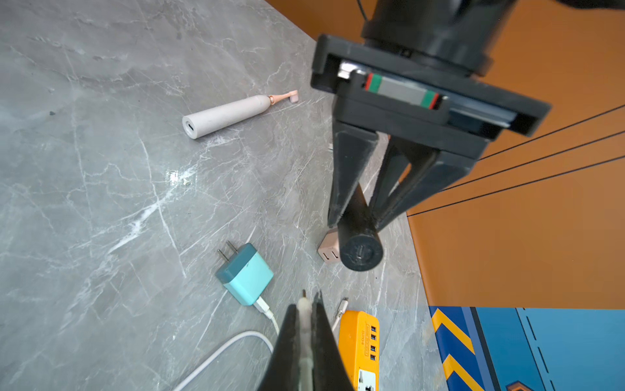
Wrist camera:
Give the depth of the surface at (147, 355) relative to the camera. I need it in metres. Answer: 0.177
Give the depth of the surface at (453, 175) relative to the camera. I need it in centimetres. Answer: 10.4
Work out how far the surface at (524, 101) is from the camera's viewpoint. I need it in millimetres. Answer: 87
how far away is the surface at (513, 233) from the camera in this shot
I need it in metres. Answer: 0.424
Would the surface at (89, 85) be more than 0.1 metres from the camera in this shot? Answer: Yes.
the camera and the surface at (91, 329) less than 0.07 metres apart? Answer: No.
